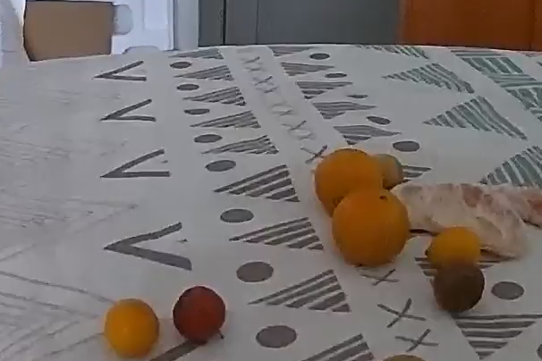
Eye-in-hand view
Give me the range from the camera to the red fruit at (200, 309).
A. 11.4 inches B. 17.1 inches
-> A.
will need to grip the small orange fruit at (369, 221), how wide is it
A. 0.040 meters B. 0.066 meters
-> A.
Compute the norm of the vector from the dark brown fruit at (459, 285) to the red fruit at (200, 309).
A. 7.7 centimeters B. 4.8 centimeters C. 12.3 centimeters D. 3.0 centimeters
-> C.
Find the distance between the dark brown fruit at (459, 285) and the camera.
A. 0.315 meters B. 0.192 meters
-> A.
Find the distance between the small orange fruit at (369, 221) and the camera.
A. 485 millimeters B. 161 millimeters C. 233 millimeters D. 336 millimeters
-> D.
